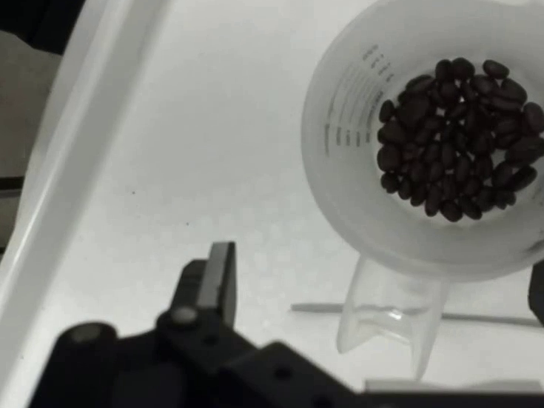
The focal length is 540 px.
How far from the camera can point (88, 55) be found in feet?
0.869

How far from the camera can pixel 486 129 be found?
20.8cm

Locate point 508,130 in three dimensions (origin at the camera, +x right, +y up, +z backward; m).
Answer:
(0.088, 0.028, -0.202)

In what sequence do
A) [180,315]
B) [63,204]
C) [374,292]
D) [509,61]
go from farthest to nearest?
1. [63,204]
2. [374,292]
3. [509,61]
4. [180,315]

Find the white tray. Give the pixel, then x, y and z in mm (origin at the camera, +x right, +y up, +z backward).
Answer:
(219, 121), at (-26, 41, -266)

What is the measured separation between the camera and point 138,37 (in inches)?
10.58

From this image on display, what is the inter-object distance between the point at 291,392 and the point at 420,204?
14.7 centimetres

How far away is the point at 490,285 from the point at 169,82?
17.9cm

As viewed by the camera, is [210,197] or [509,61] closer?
[509,61]

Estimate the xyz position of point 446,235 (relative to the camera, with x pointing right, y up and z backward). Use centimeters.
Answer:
(6.6, -1.2, -20.6)

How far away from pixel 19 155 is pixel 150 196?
3.984 ft

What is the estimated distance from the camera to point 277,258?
260 millimetres

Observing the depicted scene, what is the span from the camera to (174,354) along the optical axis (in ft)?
0.359

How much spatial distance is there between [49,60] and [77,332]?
133.8 centimetres

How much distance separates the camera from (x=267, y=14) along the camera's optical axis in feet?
0.829

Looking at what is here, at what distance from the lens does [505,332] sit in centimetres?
22.5

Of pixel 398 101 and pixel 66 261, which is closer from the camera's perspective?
pixel 398 101

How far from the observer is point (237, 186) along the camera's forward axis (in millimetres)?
265
